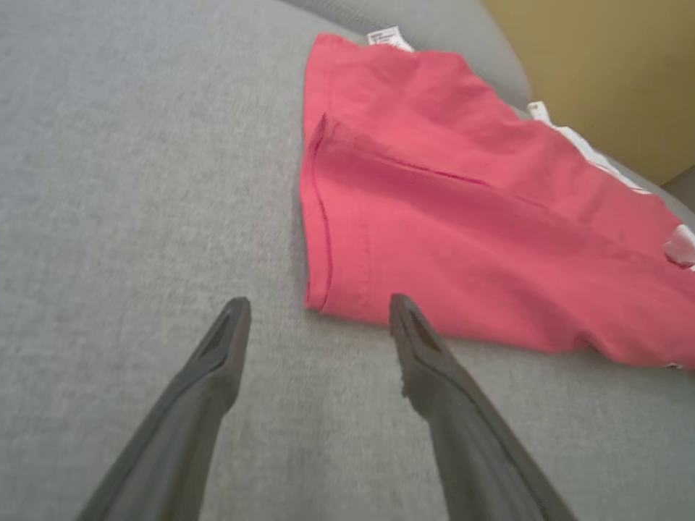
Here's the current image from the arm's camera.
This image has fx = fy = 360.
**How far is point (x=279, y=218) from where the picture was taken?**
Depth: 15.6 cm.

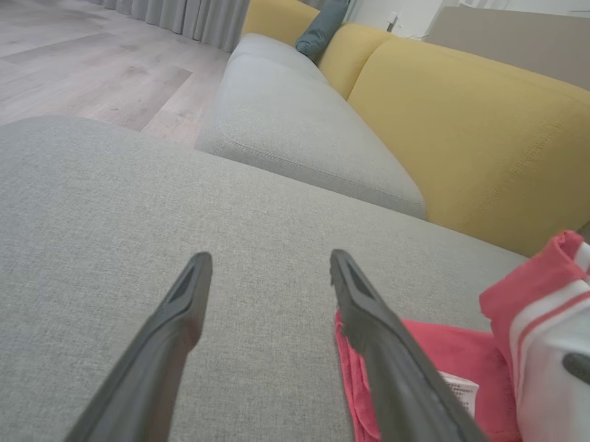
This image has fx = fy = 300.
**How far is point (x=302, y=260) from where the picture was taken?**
Depth: 29.9 cm.

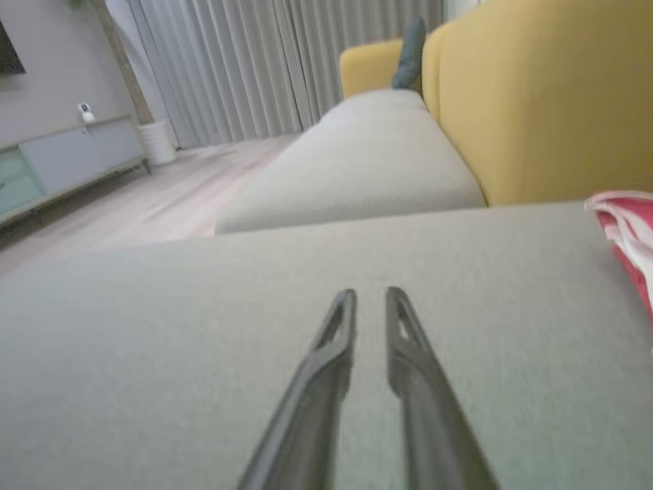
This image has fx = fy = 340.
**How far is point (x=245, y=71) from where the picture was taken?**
Depth: 376.5 cm.

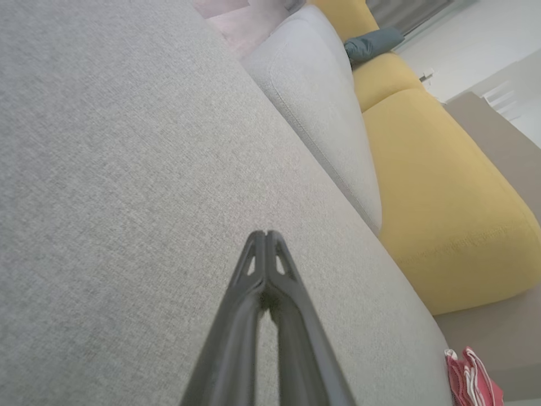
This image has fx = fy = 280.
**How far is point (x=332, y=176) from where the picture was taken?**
Depth: 68.4 cm.

